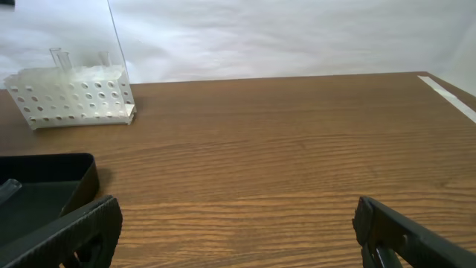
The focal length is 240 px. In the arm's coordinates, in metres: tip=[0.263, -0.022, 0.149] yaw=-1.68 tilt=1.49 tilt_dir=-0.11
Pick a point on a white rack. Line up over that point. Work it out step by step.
White rack: pixel (67, 95)
Spot straight below the gripper: below the picture
Offset right in the picture ≈ -0.293 m
Offset up in the picture ≈ 0.309 m
Picture right, in the arm's axes = (cos(yaw), sin(yaw)) = (cos(-1.68), sin(-1.68)) = (-0.109, -0.994)
Picture up, in the arm's axes = (-sin(yaw), cos(yaw)) = (0.994, -0.109)
Move = offset right × picture right + offset up × picture up = -0.293 × (-0.109, -0.994) + 0.309 × (0.994, -0.109) = (0.339, 0.258) m
New position = tip + move = (0.263, -0.022) + (0.339, 0.258) = (0.602, 0.236) m
Distance to move = √(0.339² + 0.258²) = 0.426 m
Lined up before moving (within 0.02 m)? 0.426 ≥ 0.02, so no
